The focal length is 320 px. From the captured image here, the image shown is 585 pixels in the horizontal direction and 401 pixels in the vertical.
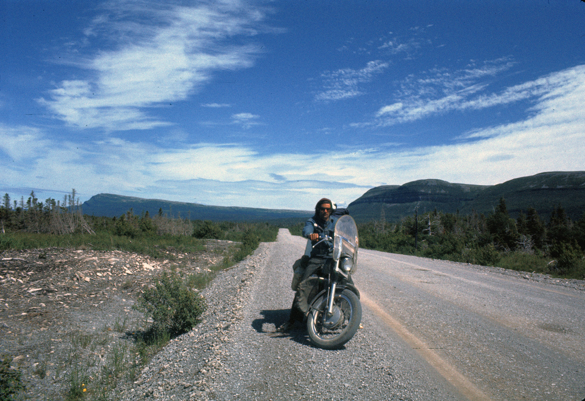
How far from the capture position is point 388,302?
6.79 m

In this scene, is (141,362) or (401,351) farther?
(141,362)

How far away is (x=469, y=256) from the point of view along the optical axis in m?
17.3

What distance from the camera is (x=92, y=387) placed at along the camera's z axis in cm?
447

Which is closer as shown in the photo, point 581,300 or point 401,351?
point 401,351

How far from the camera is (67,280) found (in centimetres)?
1005

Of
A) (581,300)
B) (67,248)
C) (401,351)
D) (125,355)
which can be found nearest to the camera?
(401,351)

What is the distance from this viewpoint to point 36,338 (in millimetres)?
6305

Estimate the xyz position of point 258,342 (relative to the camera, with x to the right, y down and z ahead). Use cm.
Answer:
(-48, 200, 447)

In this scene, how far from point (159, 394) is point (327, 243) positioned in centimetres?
277

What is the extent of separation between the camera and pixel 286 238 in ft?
156

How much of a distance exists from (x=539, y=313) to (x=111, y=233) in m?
26.9

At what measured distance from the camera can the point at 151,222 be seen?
43156 mm

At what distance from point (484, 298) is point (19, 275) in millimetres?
12865

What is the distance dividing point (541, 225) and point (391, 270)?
5312 centimetres

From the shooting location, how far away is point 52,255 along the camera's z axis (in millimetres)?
12039

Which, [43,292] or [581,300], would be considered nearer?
[581,300]

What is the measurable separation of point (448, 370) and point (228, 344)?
2747mm

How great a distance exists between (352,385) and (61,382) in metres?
4.56

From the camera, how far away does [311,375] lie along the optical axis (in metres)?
3.45

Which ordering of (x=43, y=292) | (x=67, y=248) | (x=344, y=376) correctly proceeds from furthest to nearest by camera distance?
(x=67, y=248), (x=43, y=292), (x=344, y=376)

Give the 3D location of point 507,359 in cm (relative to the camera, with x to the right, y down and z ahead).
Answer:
(263, 194, 386)

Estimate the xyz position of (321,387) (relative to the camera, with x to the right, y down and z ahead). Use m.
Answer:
(0.30, 1.88, 3.17)
